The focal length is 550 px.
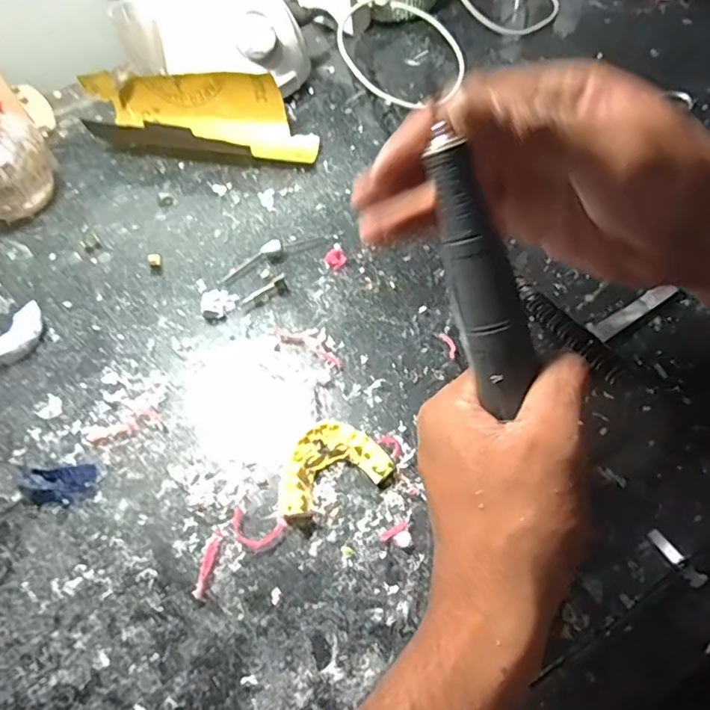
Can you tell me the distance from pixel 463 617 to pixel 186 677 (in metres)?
0.142

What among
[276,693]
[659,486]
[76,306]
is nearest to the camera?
[276,693]

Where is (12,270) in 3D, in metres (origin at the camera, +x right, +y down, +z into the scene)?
(-0.249, -0.062, 0.396)

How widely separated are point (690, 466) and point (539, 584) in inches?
5.86

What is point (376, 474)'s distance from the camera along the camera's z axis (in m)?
0.294

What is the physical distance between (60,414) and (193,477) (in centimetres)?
9.7

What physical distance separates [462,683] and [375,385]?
17.1 cm

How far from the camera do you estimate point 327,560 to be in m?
0.278

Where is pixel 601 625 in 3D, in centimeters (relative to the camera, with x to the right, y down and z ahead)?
(11.6, 12.7, 25.7)

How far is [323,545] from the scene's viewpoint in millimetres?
282

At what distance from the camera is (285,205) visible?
414 mm

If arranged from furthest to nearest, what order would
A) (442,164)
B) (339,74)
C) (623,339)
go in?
(339,74) > (623,339) > (442,164)

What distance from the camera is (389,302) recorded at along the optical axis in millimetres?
360

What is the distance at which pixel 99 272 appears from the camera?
39.0 cm

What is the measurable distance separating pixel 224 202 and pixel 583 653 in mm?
367

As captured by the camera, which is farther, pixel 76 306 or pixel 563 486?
pixel 76 306

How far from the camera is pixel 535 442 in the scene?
0.672ft

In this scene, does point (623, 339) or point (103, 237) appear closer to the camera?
point (623, 339)

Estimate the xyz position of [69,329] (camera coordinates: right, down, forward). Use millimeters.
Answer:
(-191, -17, 365)

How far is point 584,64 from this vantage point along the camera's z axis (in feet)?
0.701

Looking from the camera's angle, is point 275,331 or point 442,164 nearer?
point 442,164

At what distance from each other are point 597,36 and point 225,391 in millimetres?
459

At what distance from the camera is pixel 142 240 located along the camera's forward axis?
405 mm
